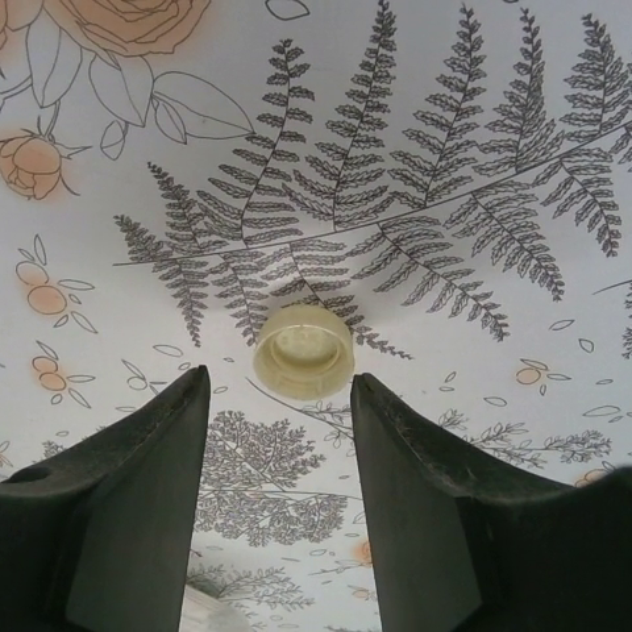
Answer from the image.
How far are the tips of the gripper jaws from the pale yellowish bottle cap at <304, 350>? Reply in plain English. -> 1.9 centimetres, roughly.
